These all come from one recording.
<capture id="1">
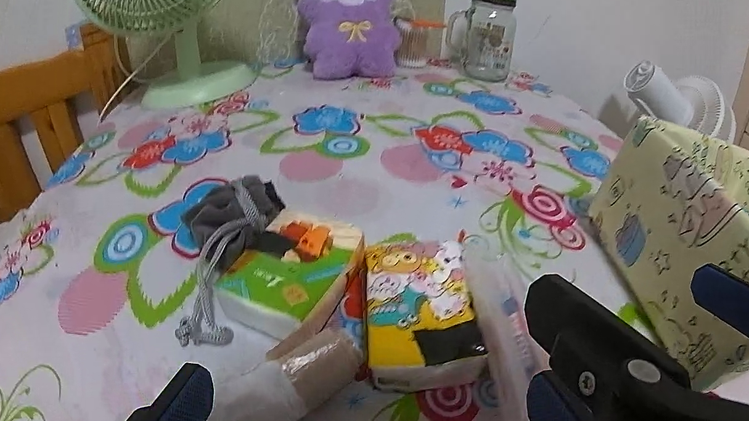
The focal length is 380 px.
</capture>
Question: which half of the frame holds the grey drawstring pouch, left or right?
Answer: Left.

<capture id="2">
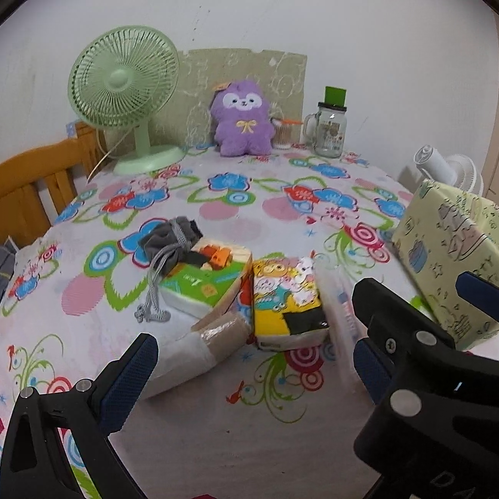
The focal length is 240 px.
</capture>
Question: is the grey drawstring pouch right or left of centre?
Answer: Left.

